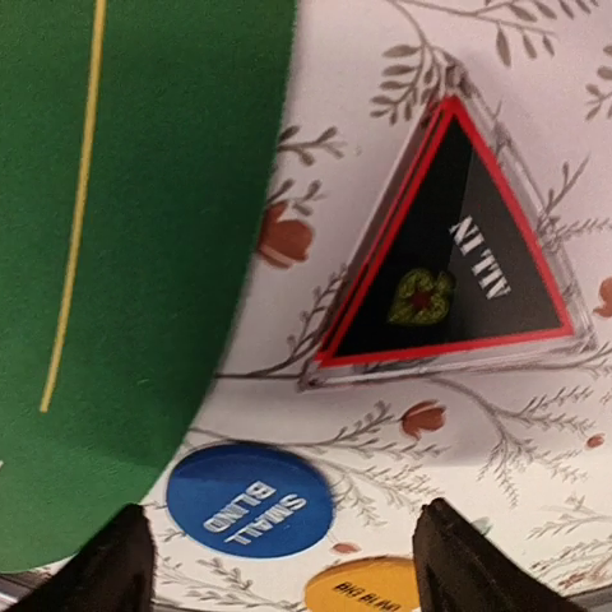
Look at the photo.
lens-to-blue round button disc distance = 11.1 centimetres.
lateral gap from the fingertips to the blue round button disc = 0.9 centimetres left.
